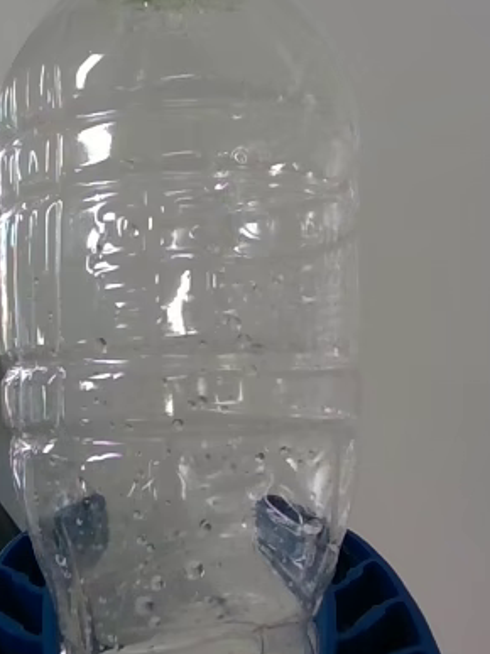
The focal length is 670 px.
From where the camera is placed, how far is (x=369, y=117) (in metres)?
0.31

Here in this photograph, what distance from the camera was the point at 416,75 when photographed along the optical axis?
0.28 metres

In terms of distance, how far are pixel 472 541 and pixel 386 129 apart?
0.748ft

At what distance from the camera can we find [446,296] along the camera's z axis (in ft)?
1.04

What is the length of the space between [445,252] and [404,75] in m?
0.08

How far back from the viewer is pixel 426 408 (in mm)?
360

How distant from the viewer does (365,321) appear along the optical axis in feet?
1.21

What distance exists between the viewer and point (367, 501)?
0.44 metres

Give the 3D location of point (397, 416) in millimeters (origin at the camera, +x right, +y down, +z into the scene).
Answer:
(84, 50, 381)

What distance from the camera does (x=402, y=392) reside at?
0.37m

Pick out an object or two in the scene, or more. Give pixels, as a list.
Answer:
- PET bottle (179,328)

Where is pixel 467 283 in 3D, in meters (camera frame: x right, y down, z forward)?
(0.098, -0.020, 0.306)

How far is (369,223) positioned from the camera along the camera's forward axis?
339mm
